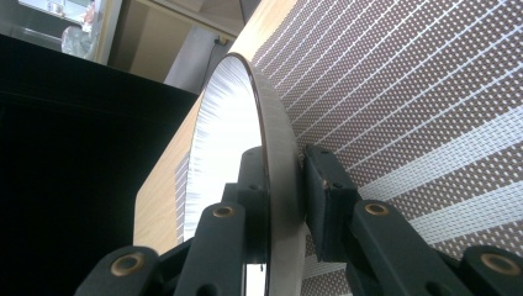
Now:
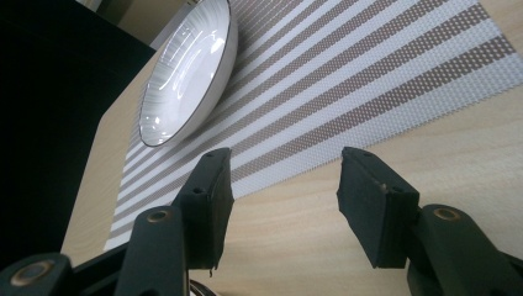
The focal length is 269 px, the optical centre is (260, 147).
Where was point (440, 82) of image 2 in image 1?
out of view
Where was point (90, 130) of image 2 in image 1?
[128, 185]
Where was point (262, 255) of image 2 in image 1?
out of view
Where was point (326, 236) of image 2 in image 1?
out of view
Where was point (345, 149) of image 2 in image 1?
on the gripper
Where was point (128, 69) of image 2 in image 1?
[151, 114]
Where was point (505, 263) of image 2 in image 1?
on the gripper
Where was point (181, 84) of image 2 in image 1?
hidden
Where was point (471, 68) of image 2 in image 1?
out of view
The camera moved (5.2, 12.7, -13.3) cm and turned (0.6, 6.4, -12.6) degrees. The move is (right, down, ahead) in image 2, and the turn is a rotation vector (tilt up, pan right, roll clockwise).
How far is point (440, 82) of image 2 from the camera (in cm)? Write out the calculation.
Same point in image 1: out of view, so can't triangulate
Estimated depth ≈ 13.1 cm
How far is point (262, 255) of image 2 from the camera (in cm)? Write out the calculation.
Same point in image 1: out of view, so can't triangulate
Estimated depth ≈ 17.6 cm
